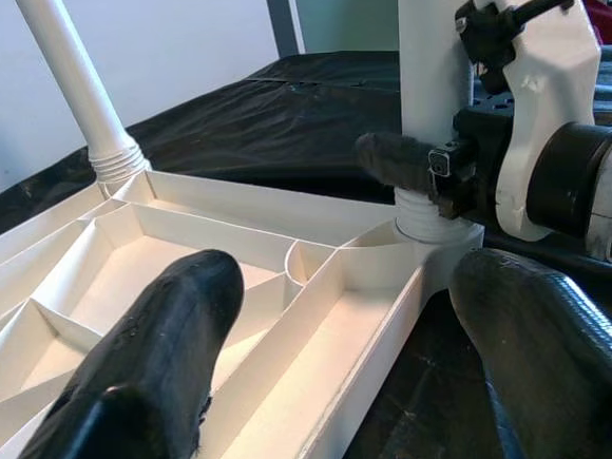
Out of the spot at pixel column 431, row 297 and the spot at pixel column 102, row 131, which one is the farther away?

The spot at pixel column 102, row 131 is further away.

Taking 250 millimetres as the threshold, is the spot at pixel column 111, row 263 beyond it from the camera? True or false?

true

I want to know how far the spot at pixel column 278, row 51 is from the camera.

The camera is 926 millimetres from the spot at pixel column 278, row 51.

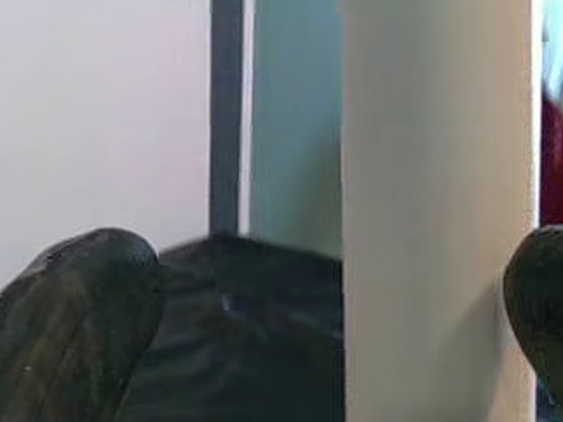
Out of the spot at pixel column 180, row 13 and the spot at pixel column 455, row 119, which one is the farther away?

The spot at pixel column 180, row 13 is further away.

Taking 60 millimetres as the threshold, is the spot at pixel column 100, row 379 beyond it from the camera? True or false?

true

I want to know how far the spot at pixel column 443, row 72 is from the camera.

The camera is 93 millimetres from the spot at pixel column 443, row 72.

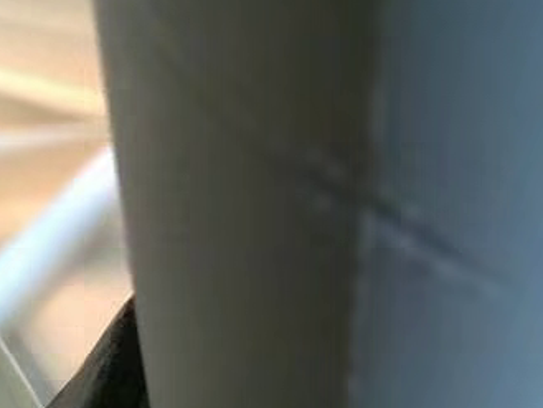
Taking 20 millimetres as the threshold, is the spot at pixel column 504, row 365 beyond it from the camera? True or false?

true

I want to know how far the spot at pixel column 279, row 42 is from the camera.

The camera is 45 millimetres from the spot at pixel column 279, row 42.

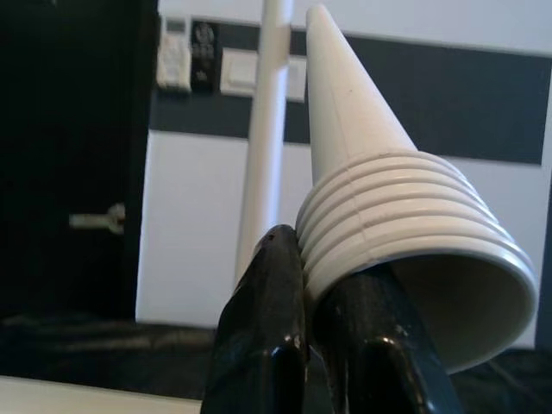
Taking 120 millimetres as the threshold, is the spot at pixel column 304, row 251 beyond it from the camera? True or false?

false

I want to know how far the spot at pixel column 344, row 53 is from the camera.

The camera is 160 millimetres from the spot at pixel column 344, row 53.

